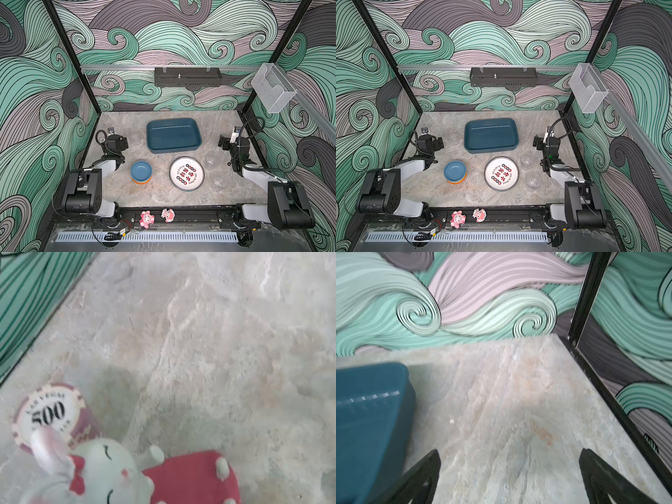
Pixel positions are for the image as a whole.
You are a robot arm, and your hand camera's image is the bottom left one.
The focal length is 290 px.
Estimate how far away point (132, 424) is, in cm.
22.8
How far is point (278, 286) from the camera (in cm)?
29.8
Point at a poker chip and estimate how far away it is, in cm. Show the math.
Location: (48, 410)
Opposite edges: (12, 423), (87, 409)
Apparent span = sqrt((87 - 12)^2 + (423 - 409)^2) = 76 px
Actual span: about 4.2 cm
Distance = focal length * actual span / apparent span = 290 * 4.2 / 76 = 16.0 cm
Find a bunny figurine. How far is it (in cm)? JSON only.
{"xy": [106, 493], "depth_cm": 12.6}
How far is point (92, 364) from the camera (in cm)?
26.4
